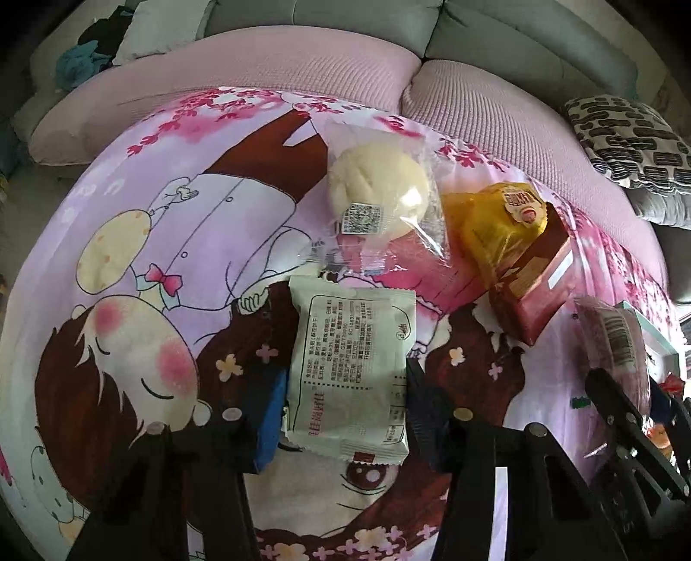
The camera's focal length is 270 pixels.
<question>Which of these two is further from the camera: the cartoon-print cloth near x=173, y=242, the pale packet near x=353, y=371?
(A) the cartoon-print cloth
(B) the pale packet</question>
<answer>(A)</answer>
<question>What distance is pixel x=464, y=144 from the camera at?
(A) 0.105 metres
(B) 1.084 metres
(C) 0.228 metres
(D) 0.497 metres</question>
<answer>(C)</answer>
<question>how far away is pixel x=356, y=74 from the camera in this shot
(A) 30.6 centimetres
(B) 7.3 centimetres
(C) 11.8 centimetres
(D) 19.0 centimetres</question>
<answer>(A)</answer>
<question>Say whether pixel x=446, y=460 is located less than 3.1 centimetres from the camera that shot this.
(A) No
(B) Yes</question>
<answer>(A)</answer>
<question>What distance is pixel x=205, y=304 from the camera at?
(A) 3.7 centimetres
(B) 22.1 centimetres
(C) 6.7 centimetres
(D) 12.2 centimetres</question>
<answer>(D)</answer>
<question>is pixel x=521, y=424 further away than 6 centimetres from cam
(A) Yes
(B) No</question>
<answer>(A)</answer>
